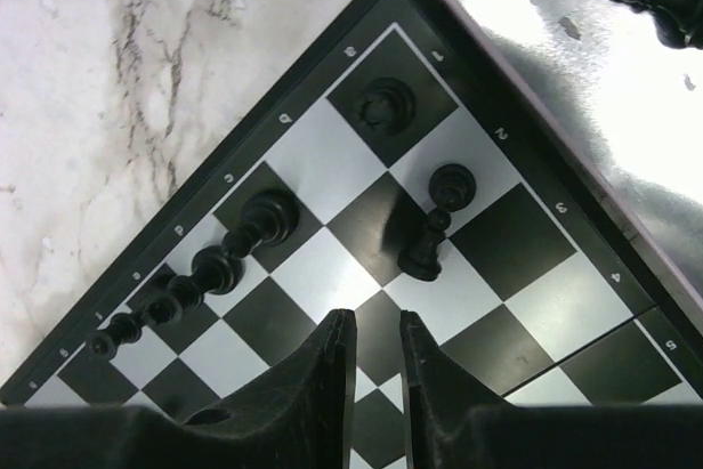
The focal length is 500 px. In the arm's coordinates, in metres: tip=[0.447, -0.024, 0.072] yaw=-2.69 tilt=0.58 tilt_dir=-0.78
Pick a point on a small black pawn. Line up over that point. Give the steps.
Small black pawn: at (692, 10)
Spot straight below the gripper: (402, 278)
Error right in the image ≈ 0.084 m
Error up in the image ≈ 0.087 m
Image right, in the arm's axes = (cos(yaw), sin(yaw)) = (cos(-2.69), sin(-2.69)) = (-0.900, -0.436)
Image up, in the arm's axes = (-sin(yaw), cos(yaw)) = (0.436, -0.900)
Move = error right × image right + error up × image up = 0.084 × (-0.900, -0.436) + 0.087 × (0.436, -0.900) = (-0.038, -0.115) m
Goal = tip + move = (0.447, -0.024) + (-0.038, -0.115) = (0.409, -0.139) m
Length of the move = √((-0.038)² + (-0.115)²) = 0.121 m
Lined up before the move (within 0.02 m)? 0.121 ≥ 0.02, so no
